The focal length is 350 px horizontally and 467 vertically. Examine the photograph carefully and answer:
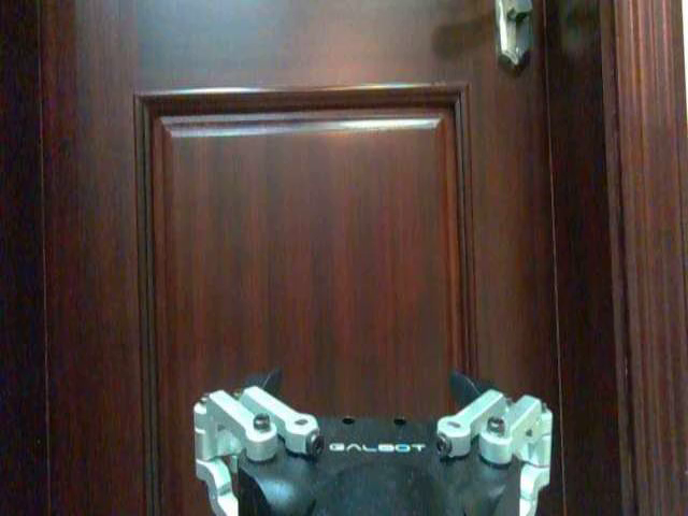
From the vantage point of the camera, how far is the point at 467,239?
0.477 meters

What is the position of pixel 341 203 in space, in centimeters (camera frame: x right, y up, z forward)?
(-1.3, 5.7, 46.8)

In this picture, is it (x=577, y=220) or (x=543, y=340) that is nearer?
(x=577, y=220)

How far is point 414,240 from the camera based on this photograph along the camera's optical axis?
47.4 centimetres

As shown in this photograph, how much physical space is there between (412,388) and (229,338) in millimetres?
247

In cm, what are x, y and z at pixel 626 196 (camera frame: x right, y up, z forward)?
(29.9, 5.2, 37.8)

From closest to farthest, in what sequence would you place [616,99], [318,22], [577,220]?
[616,99], [577,220], [318,22]

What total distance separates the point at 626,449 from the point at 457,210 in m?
0.276

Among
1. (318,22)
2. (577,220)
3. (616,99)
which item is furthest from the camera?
(318,22)

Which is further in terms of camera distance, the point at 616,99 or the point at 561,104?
the point at 561,104

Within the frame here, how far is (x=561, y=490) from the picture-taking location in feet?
1.504

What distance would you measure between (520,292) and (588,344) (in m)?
0.090

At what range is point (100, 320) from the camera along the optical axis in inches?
17.32

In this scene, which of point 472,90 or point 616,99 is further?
point 472,90

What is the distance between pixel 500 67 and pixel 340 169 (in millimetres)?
248

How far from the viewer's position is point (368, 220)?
47.0cm

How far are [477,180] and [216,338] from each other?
1.259 ft

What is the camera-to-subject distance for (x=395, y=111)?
47.6 cm

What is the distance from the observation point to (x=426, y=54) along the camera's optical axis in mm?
479

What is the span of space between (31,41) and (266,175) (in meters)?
0.307

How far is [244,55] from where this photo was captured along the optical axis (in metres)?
0.462

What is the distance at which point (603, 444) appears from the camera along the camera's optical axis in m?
0.398

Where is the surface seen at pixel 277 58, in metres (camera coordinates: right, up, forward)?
(-0.097, 0.202, 0.465)
